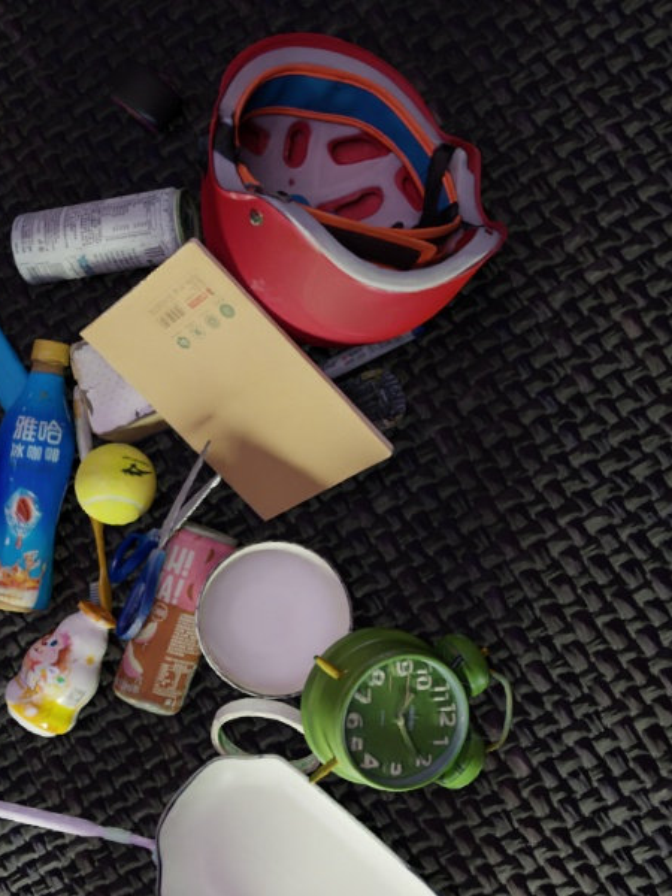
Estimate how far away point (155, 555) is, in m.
1.049
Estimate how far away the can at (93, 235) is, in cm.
110.5
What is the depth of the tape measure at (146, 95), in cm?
109.9
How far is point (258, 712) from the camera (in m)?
1.028
